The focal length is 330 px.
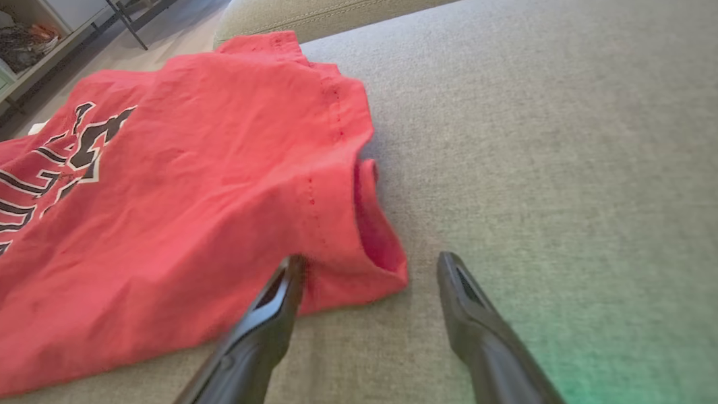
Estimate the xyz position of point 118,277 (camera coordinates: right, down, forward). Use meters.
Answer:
(-0.099, 0.031, 0.137)

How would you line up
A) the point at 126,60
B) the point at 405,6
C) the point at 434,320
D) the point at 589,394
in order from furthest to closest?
1. the point at 126,60
2. the point at 405,6
3. the point at 434,320
4. the point at 589,394

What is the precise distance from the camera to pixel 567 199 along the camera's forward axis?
4.46 inches

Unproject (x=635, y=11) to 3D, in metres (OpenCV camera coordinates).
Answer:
(0.149, -0.102, 0.173)

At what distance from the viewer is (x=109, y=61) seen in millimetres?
1833

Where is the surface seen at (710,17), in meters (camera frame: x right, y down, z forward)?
(0.172, -0.090, 0.153)

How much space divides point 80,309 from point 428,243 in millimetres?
141

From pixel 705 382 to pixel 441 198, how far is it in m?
0.09

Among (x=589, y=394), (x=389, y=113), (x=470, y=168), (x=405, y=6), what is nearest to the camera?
(x=589, y=394)

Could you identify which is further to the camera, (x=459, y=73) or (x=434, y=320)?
(x=459, y=73)

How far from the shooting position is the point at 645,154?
0.377 ft

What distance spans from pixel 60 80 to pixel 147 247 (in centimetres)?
252.9

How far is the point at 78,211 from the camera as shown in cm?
16.6

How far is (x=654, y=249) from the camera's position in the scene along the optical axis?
0.10 metres

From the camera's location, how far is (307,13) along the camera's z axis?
0.46 metres

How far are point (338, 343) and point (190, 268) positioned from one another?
0.06 metres

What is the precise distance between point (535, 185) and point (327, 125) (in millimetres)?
88

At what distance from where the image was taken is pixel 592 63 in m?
0.15

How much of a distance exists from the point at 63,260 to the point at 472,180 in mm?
191

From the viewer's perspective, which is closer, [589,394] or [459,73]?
[589,394]

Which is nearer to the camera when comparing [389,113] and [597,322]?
[597,322]

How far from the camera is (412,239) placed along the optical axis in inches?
4.77

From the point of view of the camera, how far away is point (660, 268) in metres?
0.09
